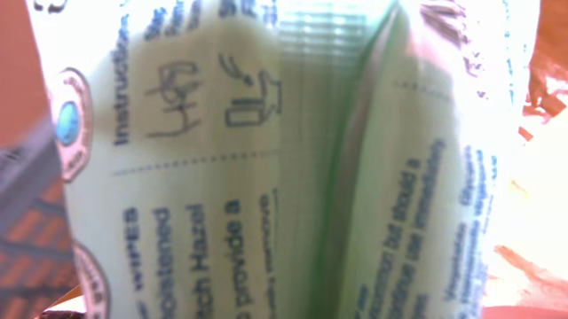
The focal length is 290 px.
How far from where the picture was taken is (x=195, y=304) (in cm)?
5.8

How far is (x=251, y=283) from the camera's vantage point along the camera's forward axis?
61 mm

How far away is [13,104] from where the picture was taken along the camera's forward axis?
0.374 metres

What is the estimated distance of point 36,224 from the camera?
45.5 centimetres

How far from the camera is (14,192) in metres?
0.418

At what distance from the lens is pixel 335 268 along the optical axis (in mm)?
72

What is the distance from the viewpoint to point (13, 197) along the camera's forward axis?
0.420 m

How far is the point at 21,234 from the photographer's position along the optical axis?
443 millimetres
